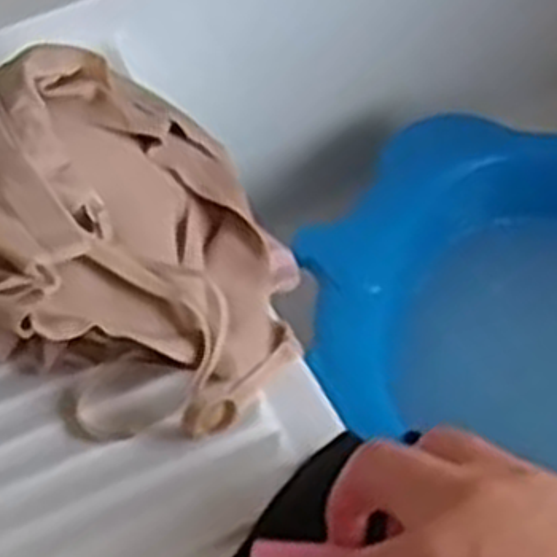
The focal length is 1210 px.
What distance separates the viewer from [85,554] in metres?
0.460

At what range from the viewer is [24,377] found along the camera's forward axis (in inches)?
19.50

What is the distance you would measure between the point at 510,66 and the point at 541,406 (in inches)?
10.83

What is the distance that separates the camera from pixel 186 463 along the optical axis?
1.561 feet

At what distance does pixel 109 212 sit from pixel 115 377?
0.071 m

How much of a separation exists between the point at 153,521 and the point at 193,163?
144 millimetres

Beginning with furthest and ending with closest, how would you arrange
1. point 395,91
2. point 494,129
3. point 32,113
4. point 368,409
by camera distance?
point 395,91, point 494,129, point 368,409, point 32,113

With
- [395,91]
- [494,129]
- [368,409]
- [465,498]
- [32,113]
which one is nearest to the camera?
[465,498]

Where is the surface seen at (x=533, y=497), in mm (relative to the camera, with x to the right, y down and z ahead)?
(78, 67, 385)

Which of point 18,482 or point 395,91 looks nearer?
point 18,482

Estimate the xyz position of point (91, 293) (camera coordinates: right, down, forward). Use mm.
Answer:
(-71, 6, 460)

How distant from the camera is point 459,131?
2.378ft

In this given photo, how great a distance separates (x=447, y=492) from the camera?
389 mm

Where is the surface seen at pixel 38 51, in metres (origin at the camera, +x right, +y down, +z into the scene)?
(-0.095, -0.090, 0.475)

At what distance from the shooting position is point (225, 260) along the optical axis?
0.497 meters

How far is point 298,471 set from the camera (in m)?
0.483

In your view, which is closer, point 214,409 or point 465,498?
point 465,498

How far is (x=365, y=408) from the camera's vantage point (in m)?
0.626

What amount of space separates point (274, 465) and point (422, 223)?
0.256m

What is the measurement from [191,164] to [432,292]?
228mm

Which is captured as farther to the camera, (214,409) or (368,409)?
(368,409)

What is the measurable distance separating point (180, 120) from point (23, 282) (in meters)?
0.109

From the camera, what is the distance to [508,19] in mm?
832
